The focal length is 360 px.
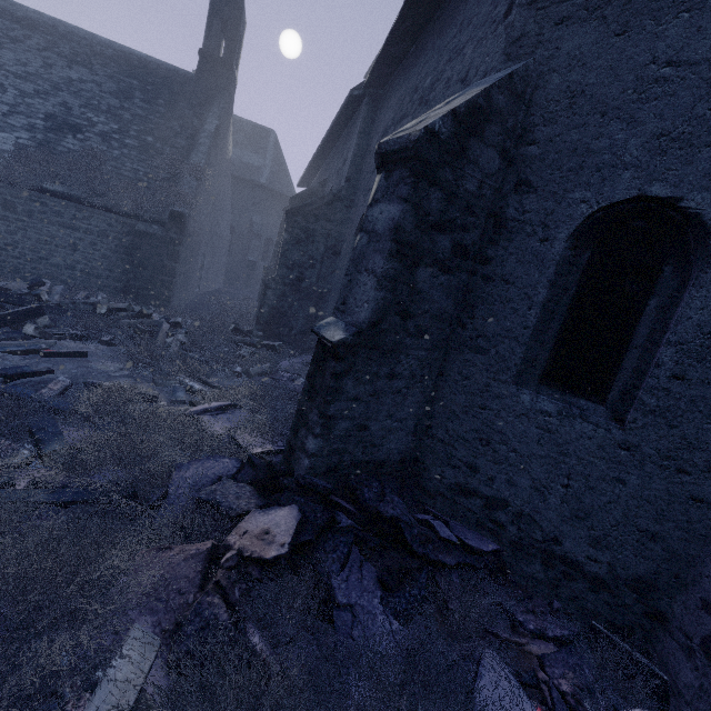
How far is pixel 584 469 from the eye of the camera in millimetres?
3285

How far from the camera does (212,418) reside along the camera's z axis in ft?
17.2

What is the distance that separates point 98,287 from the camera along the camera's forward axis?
10.6 metres

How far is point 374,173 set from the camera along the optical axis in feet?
25.6

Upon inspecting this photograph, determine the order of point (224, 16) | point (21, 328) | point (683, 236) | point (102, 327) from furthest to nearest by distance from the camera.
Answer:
point (224, 16), point (102, 327), point (21, 328), point (683, 236)

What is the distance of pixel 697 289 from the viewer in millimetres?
2840

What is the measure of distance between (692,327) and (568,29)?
9.70 ft

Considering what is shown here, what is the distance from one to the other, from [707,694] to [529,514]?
150 centimetres

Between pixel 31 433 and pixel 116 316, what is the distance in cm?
531

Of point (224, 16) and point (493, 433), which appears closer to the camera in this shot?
point (493, 433)

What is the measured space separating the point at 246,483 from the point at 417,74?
721 cm

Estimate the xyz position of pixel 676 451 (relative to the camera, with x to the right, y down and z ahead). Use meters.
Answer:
(2.63, 0.79, 2.92)

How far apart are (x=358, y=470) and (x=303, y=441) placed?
718 mm

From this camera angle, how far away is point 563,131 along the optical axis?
3.36 meters

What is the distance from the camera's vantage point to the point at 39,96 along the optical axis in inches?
441

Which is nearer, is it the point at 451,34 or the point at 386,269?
the point at 386,269

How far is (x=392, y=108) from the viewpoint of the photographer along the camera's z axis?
750 cm

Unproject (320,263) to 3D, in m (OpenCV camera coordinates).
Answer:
(-0.95, -2.48, 9.62)

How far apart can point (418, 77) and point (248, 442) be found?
6.72 m

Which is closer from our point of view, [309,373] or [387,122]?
[309,373]

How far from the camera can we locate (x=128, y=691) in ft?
6.31

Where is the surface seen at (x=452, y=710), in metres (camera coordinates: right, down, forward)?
(0.62, 2.25, 2.25)

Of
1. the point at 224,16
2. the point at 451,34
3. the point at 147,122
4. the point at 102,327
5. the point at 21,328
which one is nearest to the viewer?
the point at 451,34
